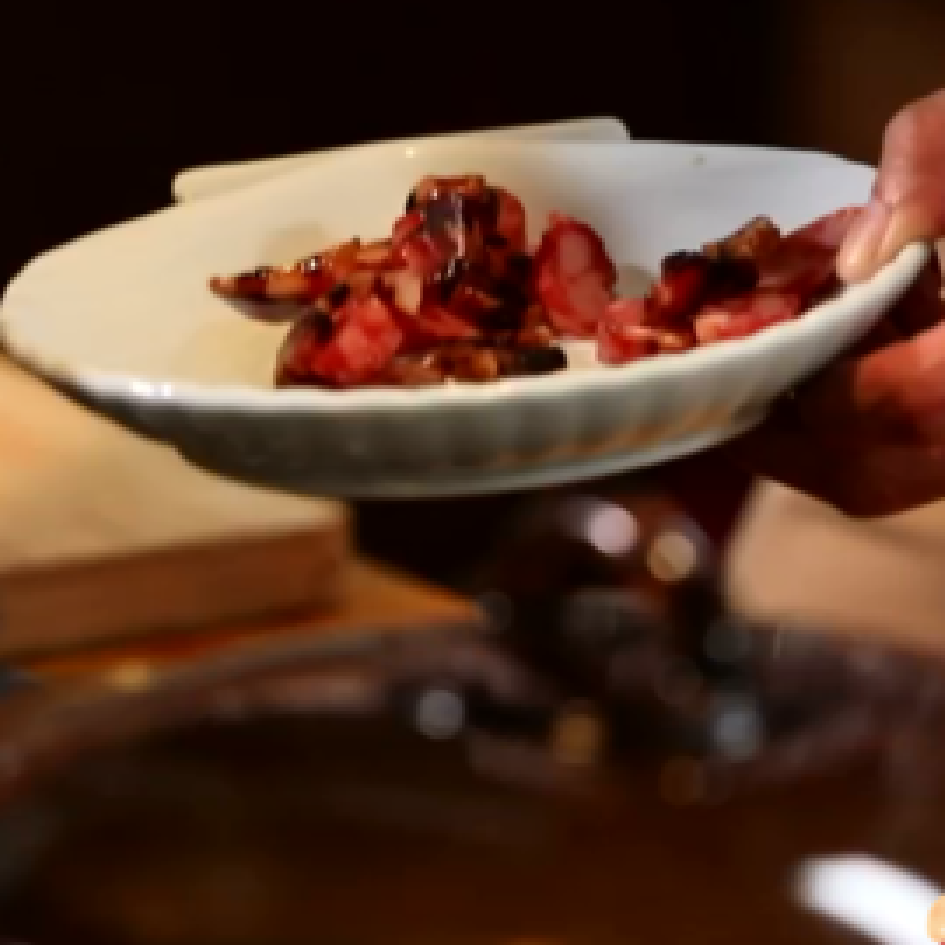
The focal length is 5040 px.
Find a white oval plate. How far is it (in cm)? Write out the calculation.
Position in the image: (432, 435)
Edge pixels: (12, 351), (922, 267)
Size in pixels = sqrt((922 - 12)**2 + (351 - 267)**2) = 914 px
Actual size ~ 21.3 cm
Depth = focal length * actual size / size in pixels = 5040 * 21.3 / 914 = 117.5 cm
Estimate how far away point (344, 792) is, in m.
0.865
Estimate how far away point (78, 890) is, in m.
0.858
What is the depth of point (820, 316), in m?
1.148
